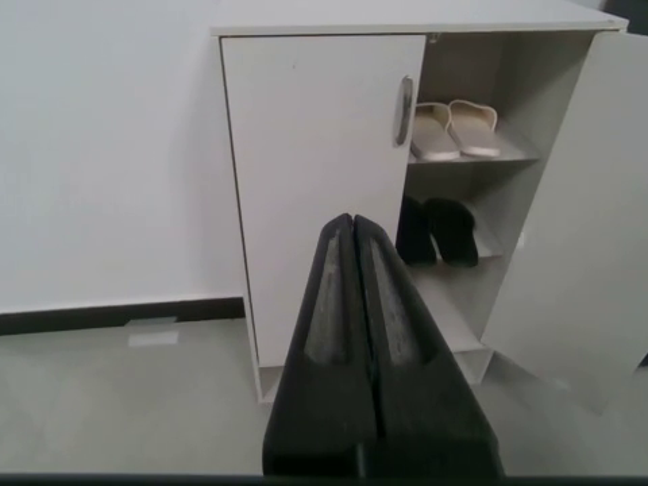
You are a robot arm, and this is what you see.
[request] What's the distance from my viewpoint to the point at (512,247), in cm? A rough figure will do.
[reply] Roughly 72 centimeters.
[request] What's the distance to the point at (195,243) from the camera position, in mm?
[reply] Roughly 902 millimeters.
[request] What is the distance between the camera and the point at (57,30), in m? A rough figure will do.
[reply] Roughly 0.63 meters.
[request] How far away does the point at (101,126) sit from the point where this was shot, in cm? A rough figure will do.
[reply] Roughly 73 centimeters.
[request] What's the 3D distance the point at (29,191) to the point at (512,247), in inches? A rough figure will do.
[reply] Roughly 33 inches.
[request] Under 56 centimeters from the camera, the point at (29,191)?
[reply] No.
